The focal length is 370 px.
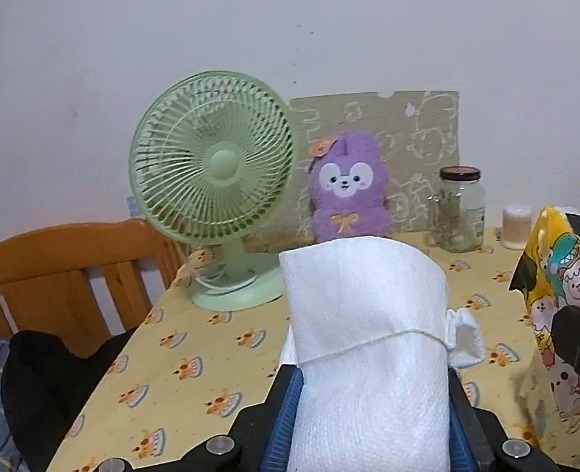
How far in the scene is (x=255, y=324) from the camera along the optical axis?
0.492 m

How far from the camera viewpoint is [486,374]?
318 mm

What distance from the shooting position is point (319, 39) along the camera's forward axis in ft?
2.061

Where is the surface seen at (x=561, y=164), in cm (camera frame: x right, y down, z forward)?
(56.2, -17.3, 63.2)

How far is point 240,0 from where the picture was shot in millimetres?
613

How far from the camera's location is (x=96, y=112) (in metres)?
0.709

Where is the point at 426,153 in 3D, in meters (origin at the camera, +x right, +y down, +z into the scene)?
(0.257, -0.165, 0.674)

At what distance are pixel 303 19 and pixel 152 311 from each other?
1.875 ft

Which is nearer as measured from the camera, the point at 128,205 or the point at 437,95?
the point at 437,95

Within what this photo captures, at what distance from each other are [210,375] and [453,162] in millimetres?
578

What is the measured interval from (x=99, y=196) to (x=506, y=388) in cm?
83.6

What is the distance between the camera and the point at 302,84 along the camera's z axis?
661 millimetres

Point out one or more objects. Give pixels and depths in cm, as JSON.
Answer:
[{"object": "white towel roll", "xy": [370, 377], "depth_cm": 9.4}, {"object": "table", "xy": [215, 358], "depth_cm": 43.1}]

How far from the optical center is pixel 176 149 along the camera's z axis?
0.426 metres

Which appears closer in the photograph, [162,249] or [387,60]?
[387,60]

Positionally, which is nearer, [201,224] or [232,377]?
[232,377]

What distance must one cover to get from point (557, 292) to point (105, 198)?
846 mm

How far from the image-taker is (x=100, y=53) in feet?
2.185
